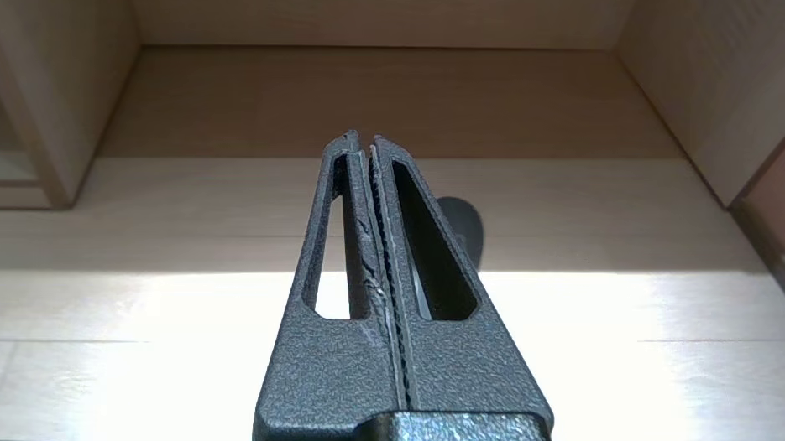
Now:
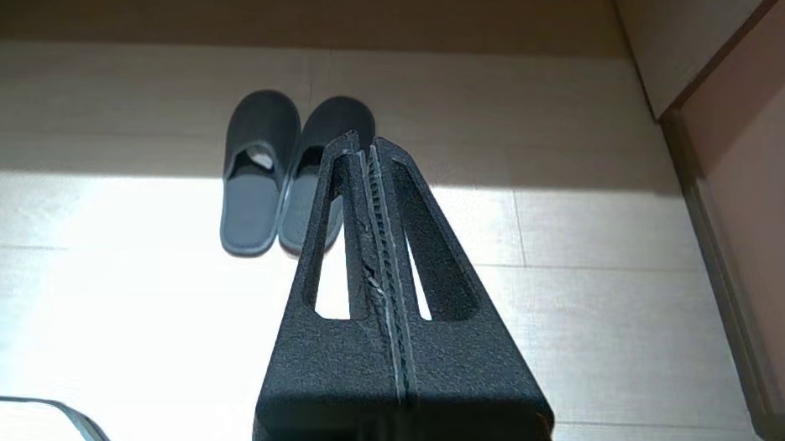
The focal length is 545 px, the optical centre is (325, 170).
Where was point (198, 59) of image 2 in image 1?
[310, 171]
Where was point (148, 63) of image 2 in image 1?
[265, 175]
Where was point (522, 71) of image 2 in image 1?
[596, 172]
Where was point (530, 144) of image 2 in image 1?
[621, 233]
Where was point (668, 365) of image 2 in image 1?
out of view
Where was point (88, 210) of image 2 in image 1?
[232, 306]
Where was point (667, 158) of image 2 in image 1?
[744, 240]
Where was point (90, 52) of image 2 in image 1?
[210, 167]
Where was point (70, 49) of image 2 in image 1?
[192, 165]
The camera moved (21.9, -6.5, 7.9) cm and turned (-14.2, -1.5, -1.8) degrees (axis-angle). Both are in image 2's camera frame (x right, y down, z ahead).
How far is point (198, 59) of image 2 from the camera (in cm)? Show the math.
Same point in image 1: (310, 171)
Lens distortion: small
With the camera's turn undone = (310, 171) rotated by (14.2, 1.5, 1.8) degrees = (326, 33)
Parallax in x = 326 - 198 = 128 px
Pixels from centre = 326 - 325 = 1 px
Depth = (focal length * move right - pixels from centre * move ahead) / parallax = (545 * 21.9 - 1 * 7.9) / 128 = (11935.5 - 7.9) / 128 = 11927.6 / 128 = 93.2 cm
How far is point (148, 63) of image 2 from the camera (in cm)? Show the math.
Same point in image 1: (265, 175)
Lens distortion: small
With the camera's turn undone = (265, 175) rotated by (14.2, 1.5, 1.8) degrees = (280, 36)
Parallax in x = 280 - 148 = 132 px
Pixels from centre = 280 - 325 = -45 px
Depth = (focal length * move right - pixels from centre * move ahead) / parallax = (545 * 21.9 - (-45) * 7.9) / 132 = (11935.5 - (-355.5)) / 132 = 12291 / 132 = 93.1 cm
